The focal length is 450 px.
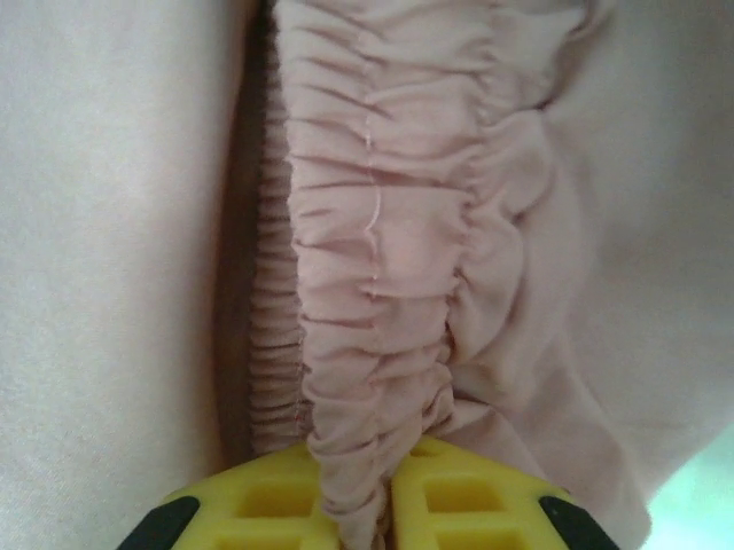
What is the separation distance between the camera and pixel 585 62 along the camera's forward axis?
0.299 ft

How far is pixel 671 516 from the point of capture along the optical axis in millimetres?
115

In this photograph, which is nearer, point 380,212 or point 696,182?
point 380,212

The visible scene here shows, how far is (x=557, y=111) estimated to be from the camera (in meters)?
0.091

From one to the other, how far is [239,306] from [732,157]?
0.112 metres

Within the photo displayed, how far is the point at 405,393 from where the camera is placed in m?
0.076

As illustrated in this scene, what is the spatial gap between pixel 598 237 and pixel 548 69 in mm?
37

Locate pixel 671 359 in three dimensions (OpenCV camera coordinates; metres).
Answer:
(0.071, 0.019, 0.104)

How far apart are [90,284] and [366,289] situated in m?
0.053

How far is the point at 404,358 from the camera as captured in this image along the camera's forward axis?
7.7 cm

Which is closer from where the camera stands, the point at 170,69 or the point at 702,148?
the point at 170,69

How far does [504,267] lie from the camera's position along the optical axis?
0.286 feet

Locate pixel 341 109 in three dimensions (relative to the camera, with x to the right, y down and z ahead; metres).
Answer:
(-0.004, -0.028, 0.075)

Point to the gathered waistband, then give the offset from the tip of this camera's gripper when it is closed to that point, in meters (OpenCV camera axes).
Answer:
[377,285], offset (0.001, -0.034, -0.019)

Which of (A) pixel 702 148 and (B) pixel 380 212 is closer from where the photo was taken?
(B) pixel 380 212

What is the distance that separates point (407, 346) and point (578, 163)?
5.6cm

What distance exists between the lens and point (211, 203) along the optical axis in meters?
0.085

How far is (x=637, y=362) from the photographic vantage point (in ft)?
0.342
